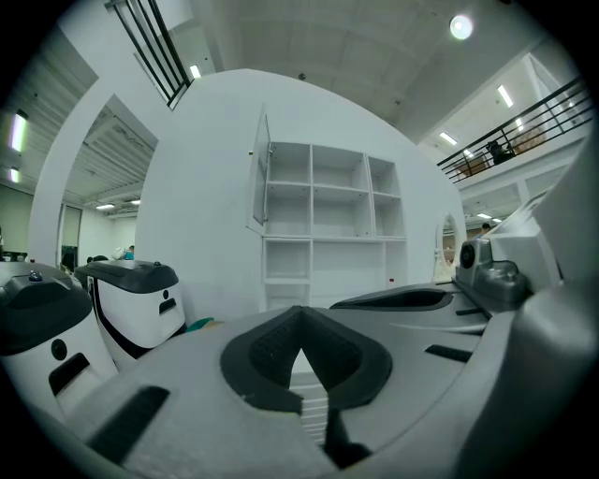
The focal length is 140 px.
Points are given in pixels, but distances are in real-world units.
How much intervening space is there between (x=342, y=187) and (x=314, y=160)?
0.378 m

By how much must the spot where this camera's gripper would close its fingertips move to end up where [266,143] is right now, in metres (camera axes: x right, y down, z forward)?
(-0.196, -0.578, 0.584)

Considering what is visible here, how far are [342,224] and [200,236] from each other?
1097 millimetres

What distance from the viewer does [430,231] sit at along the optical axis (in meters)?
1.222

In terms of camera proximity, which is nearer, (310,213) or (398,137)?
(310,213)

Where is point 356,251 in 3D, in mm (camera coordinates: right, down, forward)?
(442, 110, 1064)

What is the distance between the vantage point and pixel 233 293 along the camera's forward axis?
93.5cm

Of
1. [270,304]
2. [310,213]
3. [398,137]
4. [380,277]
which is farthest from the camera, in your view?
[398,137]

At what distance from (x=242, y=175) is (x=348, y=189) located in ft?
2.633

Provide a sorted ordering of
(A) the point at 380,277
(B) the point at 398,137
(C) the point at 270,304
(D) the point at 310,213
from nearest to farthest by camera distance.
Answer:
(D) the point at 310,213 < (C) the point at 270,304 < (A) the point at 380,277 < (B) the point at 398,137

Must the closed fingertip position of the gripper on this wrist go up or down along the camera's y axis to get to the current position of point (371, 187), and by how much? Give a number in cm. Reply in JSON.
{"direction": "up", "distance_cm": 39.5}

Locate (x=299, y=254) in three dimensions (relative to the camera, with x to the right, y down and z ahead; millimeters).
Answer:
(0, 127, 1006)

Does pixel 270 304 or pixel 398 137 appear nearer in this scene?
pixel 270 304

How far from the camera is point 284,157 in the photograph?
995 millimetres

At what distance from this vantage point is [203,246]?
943 mm

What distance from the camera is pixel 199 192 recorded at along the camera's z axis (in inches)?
38.51

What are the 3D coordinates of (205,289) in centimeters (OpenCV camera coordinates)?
(-71.0, 39.4, 91.2)

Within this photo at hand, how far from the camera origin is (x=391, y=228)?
3.293 feet

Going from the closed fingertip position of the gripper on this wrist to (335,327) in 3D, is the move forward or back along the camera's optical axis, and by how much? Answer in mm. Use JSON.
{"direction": "back", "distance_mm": 38}

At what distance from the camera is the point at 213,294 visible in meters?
0.915

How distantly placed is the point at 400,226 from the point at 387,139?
3.686ft

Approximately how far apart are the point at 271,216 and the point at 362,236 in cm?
66.9

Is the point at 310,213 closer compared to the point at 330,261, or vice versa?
the point at 310,213

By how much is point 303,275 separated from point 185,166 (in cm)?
139.8

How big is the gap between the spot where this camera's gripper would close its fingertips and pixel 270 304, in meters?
0.949

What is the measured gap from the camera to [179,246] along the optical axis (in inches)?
36.24

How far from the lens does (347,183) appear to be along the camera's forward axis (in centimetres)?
112.9
